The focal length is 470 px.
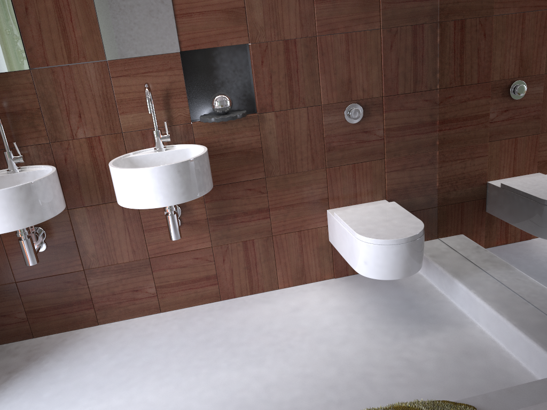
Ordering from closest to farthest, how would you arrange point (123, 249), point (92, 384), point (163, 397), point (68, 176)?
1. point (163, 397)
2. point (92, 384)
3. point (68, 176)
4. point (123, 249)

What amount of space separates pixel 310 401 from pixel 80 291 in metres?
1.27

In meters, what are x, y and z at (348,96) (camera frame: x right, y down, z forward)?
(0.37, -0.53, 2.32)

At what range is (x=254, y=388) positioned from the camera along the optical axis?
1.86 m

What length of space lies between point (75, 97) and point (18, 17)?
0.37 metres

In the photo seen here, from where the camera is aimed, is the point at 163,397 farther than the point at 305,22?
No

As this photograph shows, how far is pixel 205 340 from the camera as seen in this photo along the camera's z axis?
7.22 ft

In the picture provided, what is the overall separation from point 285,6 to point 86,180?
47.5 inches

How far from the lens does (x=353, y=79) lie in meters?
2.30

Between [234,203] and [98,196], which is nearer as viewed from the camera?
[98,196]

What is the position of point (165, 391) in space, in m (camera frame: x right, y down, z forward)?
(-0.43, 0.75, 1.90)

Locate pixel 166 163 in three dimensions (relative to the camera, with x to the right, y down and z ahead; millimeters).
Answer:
(-488, -191, 2160)

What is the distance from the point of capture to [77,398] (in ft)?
6.29

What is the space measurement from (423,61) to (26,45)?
1801mm

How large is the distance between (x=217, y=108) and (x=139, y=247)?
0.79m

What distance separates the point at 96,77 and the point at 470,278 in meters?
1.93

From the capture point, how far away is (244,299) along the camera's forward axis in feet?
8.26

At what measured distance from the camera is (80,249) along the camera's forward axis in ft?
7.49

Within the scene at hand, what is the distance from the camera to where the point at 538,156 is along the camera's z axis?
5.86 feet

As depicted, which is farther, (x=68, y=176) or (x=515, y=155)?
(x=68, y=176)

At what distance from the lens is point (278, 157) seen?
2.34 meters

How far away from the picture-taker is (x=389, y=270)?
2.05 metres

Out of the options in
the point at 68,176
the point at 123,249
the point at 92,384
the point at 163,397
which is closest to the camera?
the point at 163,397
